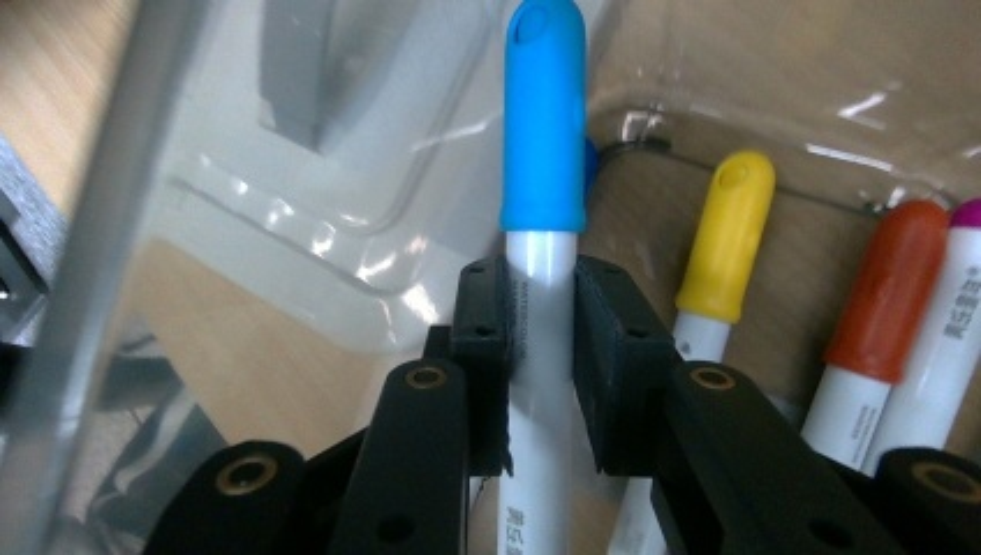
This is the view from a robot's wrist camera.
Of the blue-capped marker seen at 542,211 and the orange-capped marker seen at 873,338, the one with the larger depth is the orange-capped marker.
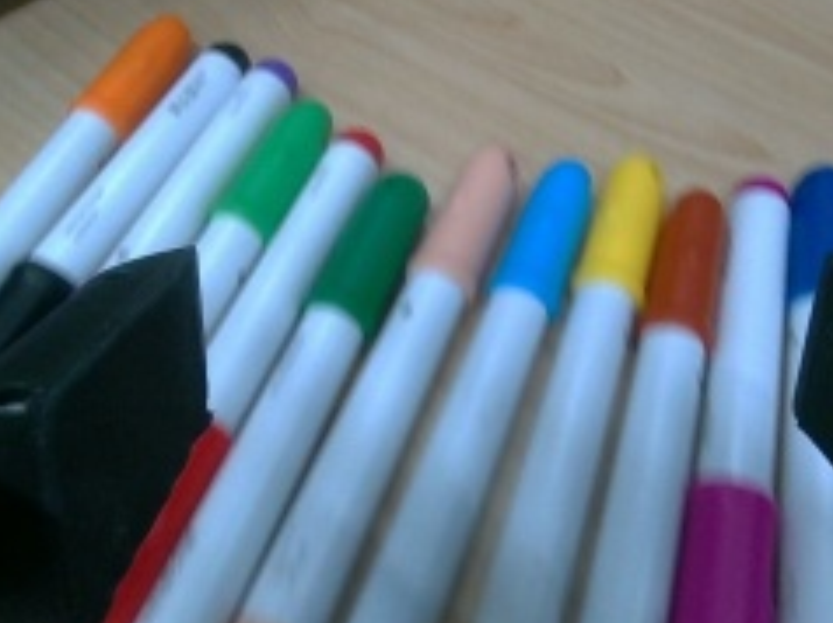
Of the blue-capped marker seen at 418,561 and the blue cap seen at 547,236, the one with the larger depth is the blue cap.
